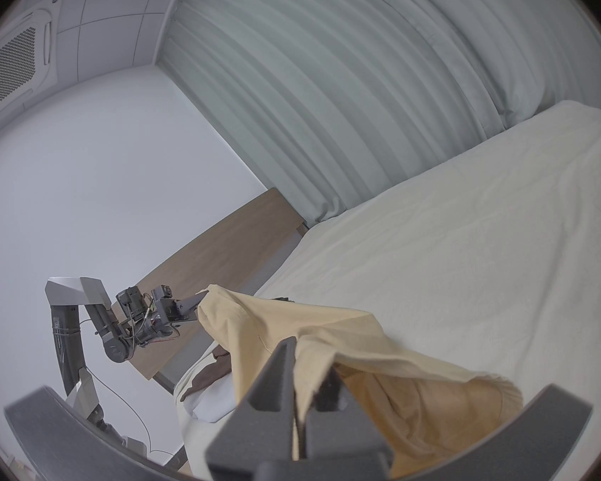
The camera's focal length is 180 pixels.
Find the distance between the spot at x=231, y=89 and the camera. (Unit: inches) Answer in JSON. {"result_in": 43.8}
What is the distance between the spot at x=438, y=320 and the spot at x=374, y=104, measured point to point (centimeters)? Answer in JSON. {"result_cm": 106.1}
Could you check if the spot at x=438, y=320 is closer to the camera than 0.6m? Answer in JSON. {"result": true}
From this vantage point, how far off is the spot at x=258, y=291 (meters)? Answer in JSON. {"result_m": 1.035}
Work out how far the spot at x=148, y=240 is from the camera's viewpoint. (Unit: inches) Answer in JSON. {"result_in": 35.9}
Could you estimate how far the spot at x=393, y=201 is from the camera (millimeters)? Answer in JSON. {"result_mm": 830}
